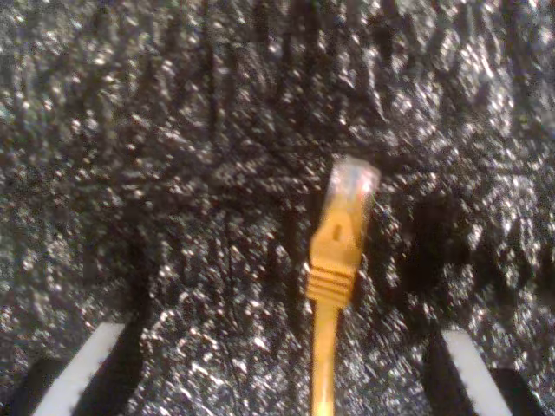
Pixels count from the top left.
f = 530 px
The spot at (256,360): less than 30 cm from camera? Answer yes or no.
yes
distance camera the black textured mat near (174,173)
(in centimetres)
13.9 cm
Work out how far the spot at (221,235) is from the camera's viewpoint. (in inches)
5.7 in
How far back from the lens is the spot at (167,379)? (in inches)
6.2 in
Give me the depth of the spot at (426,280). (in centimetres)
15.4 cm
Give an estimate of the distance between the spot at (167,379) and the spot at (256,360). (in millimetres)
27 mm
